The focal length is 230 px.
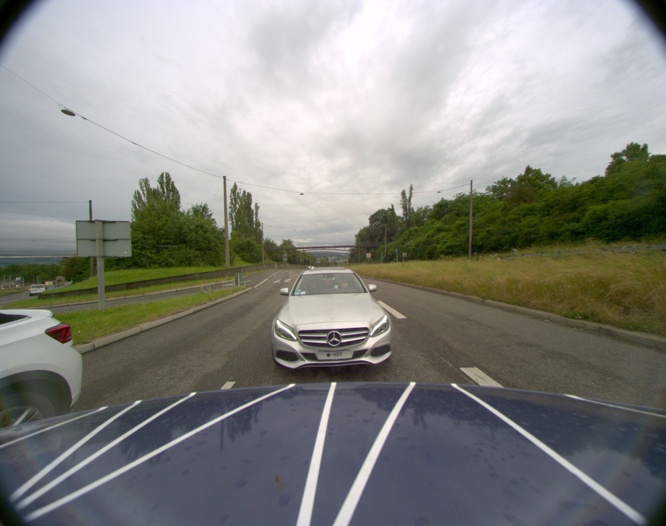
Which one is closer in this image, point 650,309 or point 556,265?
point 650,309

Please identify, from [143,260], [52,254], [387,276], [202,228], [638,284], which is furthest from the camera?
[52,254]

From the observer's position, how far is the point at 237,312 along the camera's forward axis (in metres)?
8.37

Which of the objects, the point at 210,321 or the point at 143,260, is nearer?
the point at 210,321

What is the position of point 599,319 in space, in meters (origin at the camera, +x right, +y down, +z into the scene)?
(5.54, 1.12, 4.88)

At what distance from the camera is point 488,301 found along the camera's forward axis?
26.1ft

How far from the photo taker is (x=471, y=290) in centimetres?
924

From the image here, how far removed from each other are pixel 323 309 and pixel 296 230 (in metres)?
57.7

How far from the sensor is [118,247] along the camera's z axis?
9782 millimetres

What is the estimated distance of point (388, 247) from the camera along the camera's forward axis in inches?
2717

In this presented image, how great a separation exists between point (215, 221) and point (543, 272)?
121 ft

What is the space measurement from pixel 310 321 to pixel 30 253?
81.5 m

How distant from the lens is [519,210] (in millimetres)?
29451

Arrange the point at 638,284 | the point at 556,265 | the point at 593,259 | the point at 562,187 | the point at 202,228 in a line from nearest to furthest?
1. the point at 638,284
2. the point at 593,259
3. the point at 556,265
4. the point at 202,228
5. the point at 562,187

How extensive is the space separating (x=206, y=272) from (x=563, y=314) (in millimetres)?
25681

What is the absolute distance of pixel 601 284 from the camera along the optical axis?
561 centimetres

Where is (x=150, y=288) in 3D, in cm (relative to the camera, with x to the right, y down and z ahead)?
(-1517, 185, 1926)

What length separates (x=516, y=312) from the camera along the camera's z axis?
6602 millimetres

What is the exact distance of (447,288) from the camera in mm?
10705

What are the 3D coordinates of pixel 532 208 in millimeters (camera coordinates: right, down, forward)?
(24095, -6928, 28461)

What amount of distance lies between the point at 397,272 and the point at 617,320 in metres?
12.8

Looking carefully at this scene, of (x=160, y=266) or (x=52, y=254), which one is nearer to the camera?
(x=160, y=266)

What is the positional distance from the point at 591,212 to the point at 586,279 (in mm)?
21703
